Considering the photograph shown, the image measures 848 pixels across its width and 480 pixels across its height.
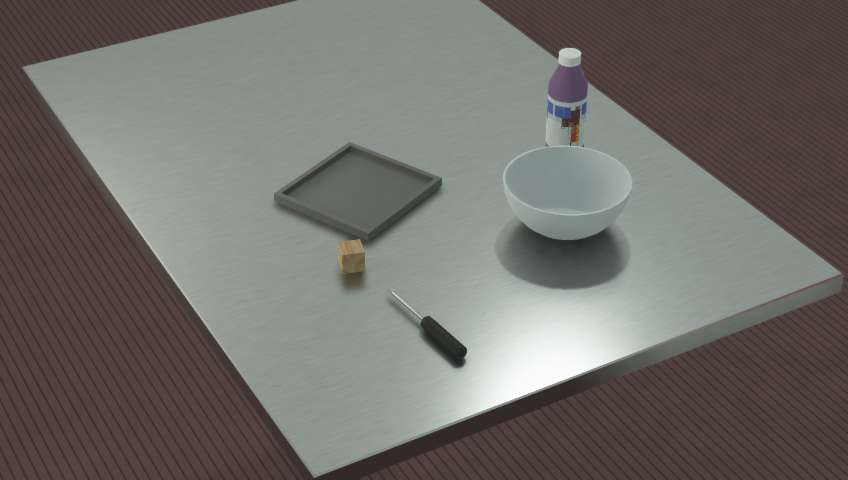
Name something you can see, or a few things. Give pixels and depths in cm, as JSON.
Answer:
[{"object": "bottle", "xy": [567, 102], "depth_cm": 205.0}, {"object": "screwdriver", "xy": [435, 330], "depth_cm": 176.6}]

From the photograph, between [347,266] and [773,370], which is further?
[773,370]

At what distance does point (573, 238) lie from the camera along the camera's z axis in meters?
1.91

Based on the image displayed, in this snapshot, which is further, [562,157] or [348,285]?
[562,157]

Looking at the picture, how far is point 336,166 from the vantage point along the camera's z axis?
208.4 cm

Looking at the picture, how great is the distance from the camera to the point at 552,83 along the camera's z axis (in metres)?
2.05

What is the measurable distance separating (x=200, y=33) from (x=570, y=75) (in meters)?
0.68

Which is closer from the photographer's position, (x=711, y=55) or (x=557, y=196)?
(x=557, y=196)

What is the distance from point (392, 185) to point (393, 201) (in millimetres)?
39

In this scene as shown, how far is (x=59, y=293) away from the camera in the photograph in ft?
10.56

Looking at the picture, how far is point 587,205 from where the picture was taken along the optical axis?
2.00 meters

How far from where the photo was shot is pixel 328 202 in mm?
2011

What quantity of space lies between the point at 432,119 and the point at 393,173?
0.525 feet

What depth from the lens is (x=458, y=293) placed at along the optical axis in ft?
6.07

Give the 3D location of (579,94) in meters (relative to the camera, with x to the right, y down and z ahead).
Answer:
(0.211, -0.197, 2.047)

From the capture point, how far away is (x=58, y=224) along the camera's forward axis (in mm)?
3432

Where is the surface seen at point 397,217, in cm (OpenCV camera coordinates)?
(-3.5, -3.0, 198.2)

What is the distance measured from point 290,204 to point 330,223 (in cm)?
6.8
